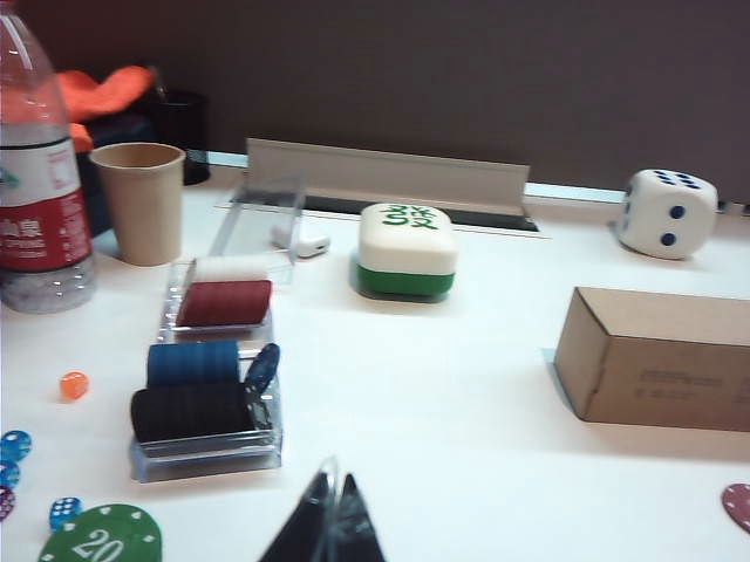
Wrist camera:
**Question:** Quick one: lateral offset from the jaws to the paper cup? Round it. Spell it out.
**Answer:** Left eight inches.

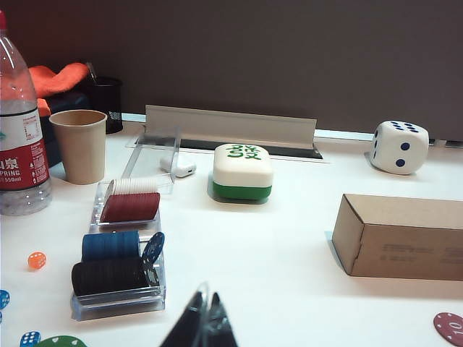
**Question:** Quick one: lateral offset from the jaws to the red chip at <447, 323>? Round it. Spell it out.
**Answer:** Right eight inches.

